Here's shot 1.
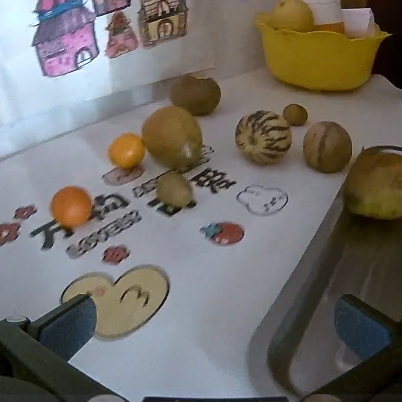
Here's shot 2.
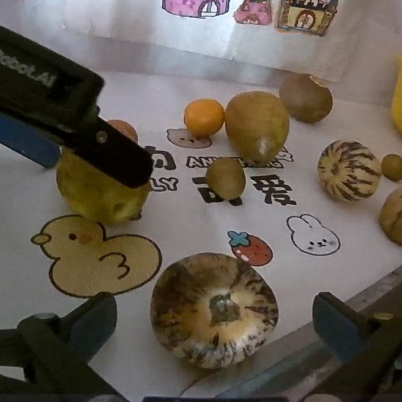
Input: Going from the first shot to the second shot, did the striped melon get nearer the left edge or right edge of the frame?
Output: right edge
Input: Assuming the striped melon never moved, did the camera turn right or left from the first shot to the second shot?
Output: left
